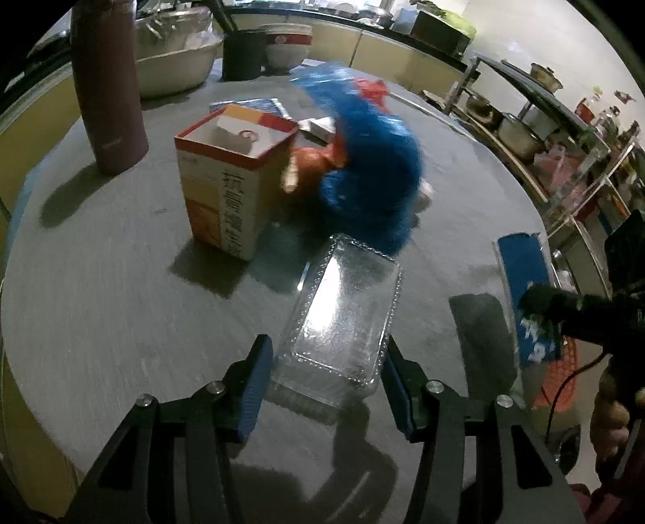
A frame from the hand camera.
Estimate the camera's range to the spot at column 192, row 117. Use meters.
Around 0.230 m
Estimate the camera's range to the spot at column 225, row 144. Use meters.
Around 0.094 m
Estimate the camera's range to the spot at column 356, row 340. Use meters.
Around 0.095 m
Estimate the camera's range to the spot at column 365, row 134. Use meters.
Around 0.097 m
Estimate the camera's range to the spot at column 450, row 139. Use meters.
Around 0.372 m
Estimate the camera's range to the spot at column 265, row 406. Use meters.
Around 0.118 m
